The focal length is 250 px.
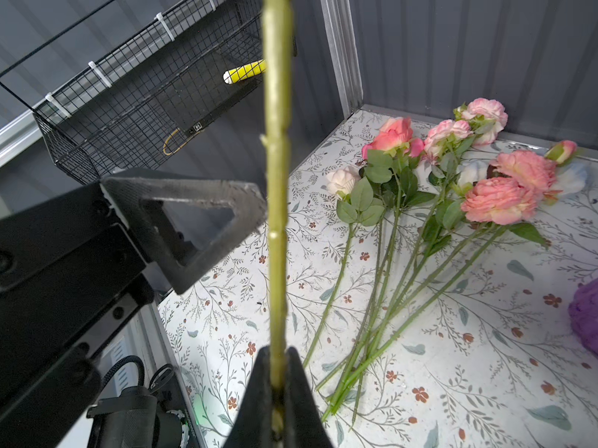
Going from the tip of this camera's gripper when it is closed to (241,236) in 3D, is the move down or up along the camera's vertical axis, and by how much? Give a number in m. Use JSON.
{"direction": "up", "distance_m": 0.043}

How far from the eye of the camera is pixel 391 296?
16.06 inches

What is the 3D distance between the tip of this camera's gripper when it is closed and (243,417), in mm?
33

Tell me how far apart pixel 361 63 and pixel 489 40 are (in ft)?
0.928

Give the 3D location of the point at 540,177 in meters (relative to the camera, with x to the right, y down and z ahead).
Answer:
(0.314, -0.058, 0.355)

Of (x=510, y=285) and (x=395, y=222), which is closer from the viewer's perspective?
(x=510, y=285)

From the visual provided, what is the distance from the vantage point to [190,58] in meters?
0.432

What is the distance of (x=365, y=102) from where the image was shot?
0.747 m

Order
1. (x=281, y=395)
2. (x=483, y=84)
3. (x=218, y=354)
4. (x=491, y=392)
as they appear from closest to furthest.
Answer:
(x=281, y=395) < (x=491, y=392) < (x=218, y=354) < (x=483, y=84)

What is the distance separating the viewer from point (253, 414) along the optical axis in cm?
6.3

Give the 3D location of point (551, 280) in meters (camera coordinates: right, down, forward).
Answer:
(0.328, 0.068, 0.359)

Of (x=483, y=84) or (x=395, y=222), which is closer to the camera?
(x=395, y=222)

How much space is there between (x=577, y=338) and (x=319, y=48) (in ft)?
2.181

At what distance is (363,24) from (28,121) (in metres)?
0.661

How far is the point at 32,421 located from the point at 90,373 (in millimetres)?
19

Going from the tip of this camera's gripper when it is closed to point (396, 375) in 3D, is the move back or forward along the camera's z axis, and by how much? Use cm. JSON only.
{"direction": "forward", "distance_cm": 25.7}

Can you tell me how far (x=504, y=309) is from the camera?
357 mm

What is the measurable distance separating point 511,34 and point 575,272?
35.1cm

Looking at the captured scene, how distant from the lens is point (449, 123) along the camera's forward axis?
0.476 m

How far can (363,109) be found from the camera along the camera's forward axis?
72.3 cm

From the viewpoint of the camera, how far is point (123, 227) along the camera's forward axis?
0.118m

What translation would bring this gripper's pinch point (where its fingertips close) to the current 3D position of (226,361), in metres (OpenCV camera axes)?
(-0.120, 0.177, 0.340)

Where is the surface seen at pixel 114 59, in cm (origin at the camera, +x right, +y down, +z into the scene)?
(-28.6, -23.9, 36.0)

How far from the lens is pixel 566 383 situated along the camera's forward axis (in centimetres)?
30.4

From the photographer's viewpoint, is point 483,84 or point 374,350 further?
point 483,84

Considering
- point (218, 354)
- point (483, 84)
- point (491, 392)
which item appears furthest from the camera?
point (483, 84)

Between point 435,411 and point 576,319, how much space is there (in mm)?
186
